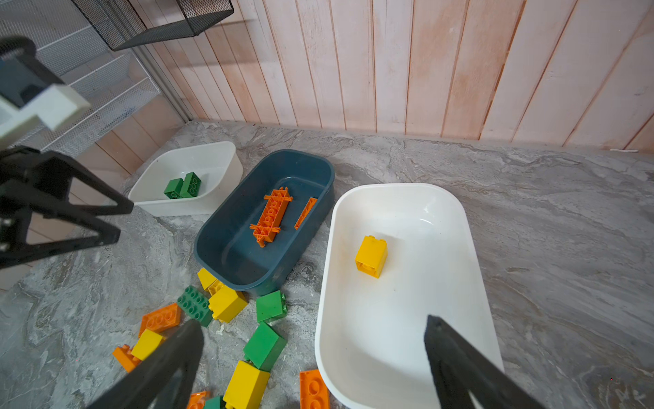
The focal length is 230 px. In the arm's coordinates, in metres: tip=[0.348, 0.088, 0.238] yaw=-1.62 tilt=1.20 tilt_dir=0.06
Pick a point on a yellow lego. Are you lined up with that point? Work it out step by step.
Yellow lego: at (371, 256)
Where the gripper would land if lowered straight down: (359, 381)
Gap right in the image ≈ 0.035 m
Gap up in the image ≈ 0.125 m
Image right, in the arm's axes = (cos(yaw), sin(yaw)) = (cos(-1.62), sin(-1.62)) = (-0.049, -0.999)
Image up, in the arm's axes = (-sin(yaw), cos(yaw)) = (0.999, -0.049)
Move = gap right * image right + gap up * image up = 0.035 * (-0.049, -0.999) + 0.125 * (0.999, -0.049) = (0.123, -0.041) m
Target = tip + move = (0.348, 0.088) + (0.123, -0.041) = (0.471, 0.047) m
Length of the move = sqrt(0.123^2 + (-0.041)^2) = 0.130 m
Lined up (within 0.02 m)? 0.130 >= 0.02, so no
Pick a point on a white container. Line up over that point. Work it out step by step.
White container: at (371, 355)
Where the gripper would land if lowered straight down: (359, 381)
Gap right in the image ≈ 0.016 m
Gap up in the image ≈ 0.024 m
Image right, in the arm's axes = (cos(yaw), sin(yaw)) = (cos(-1.62), sin(-1.62)) = (-0.049, -0.999)
Image up, in the arm's axes = (-sin(yaw), cos(yaw)) = (0.999, -0.049)
Move = gap right * image right + gap up * image up = 0.016 * (-0.049, -0.999) + 0.024 * (0.999, -0.049) = (0.023, -0.017) m
Target = tip + move = (0.348, 0.088) + (0.023, -0.017) = (0.371, 0.071) m
Length of the move = sqrt(0.023^2 + (-0.017)^2) = 0.029 m
Lined up before the move (within 0.02 m)? 0.029 >= 0.02, so no
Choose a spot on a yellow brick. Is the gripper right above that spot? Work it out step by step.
Yellow brick: at (151, 339)
Where the gripper would land if lowered straight down: (359, 381)
Gap right in the image ≈ -0.285 m
Gap up in the image ≈ 0.051 m
Image right, in the arm's axes = (cos(yaw), sin(yaw)) = (cos(-1.62), sin(-1.62)) = (-0.049, -0.999)
Image up, in the arm's axes = (-sin(yaw), cos(yaw)) = (0.999, -0.049)
Move = gap right * image right + gap up * image up = -0.285 * (-0.049, -0.999) + 0.051 * (0.999, -0.049) = (0.065, 0.282) m
Target = tip + move = (0.348, 0.088) + (0.065, 0.282) = (0.413, 0.370) m
Length of the move = sqrt(0.065^2 + 0.282^2) = 0.289 m
Lined up (within 0.02 m)? 0.289 >= 0.02, so no
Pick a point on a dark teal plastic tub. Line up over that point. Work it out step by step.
Dark teal plastic tub: at (253, 269)
Where the gripper would land if lowered straight down: (359, 381)
Gap right in the image ≈ -0.157 m
Gap up in the image ≈ 0.148 m
Image right, in the arm's axes = (cos(yaw), sin(yaw)) = (cos(-1.62), sin(-1.62)) = (-0.049, -0.999)
Image up, in the arm's axes = (-sin(yaw), cos(yaw)) = (0.999, -0.049)
Move = gap right * image right + gap up * image up = -0.157 * (-0.049, -0.999) + 0.148 * (0.999, -0.049) = (0.156, 0.150) m
Target = tip + move = (0.348, 0.088) + (0.156, 0.150) = (0.504, 0.238) m
Length of the move = sqrt(0.156^2 + 0.150^2) = 0.216 m
Lined up before the move (within 0.02 m)? 0.216 >= 0.02, so no
